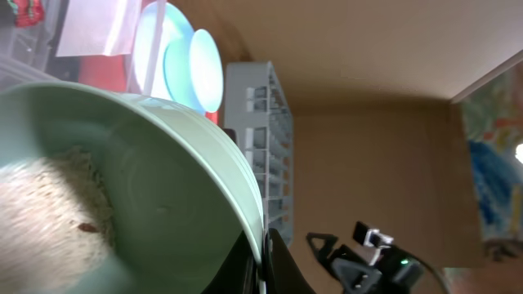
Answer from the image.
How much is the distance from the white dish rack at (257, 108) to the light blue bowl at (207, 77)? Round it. 20cm
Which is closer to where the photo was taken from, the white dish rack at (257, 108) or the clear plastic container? the clear plastic container
